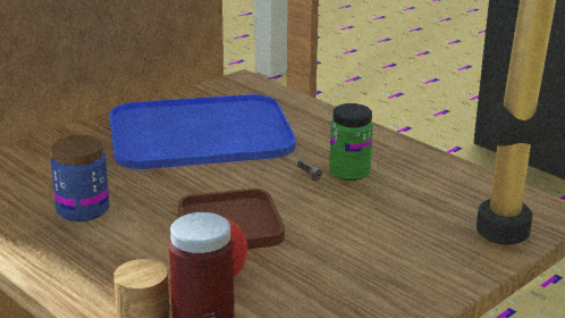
**Hey, which is nearer the camera, the cylinder @ 142,301 or the tray @ 199,131?**
cylinder

**Compute the depth of the jar @ 202,283 in camera coordinates. (Unit: m) Digits only.**
0.96

**If I'm looking through this camera, how far away is the spot at 343,168? (Unit: m) Digits only.**
1.34

**I wonder if the spot at 167,111 is further away from the camera than the spot at 236,265. (yes/no)**
Yes.

**How far does the spot at 149,166 lie from the point of view of this shot? (Unit: m) Digits only.**
1.38

**From where this photo was taken, how far away is the spot at 433,277? (Unit: m) Digits only.**
1.14

**How far off is the spot at 18,219 from whoever took this picture? (Unit: m) Digits only.**
1.25

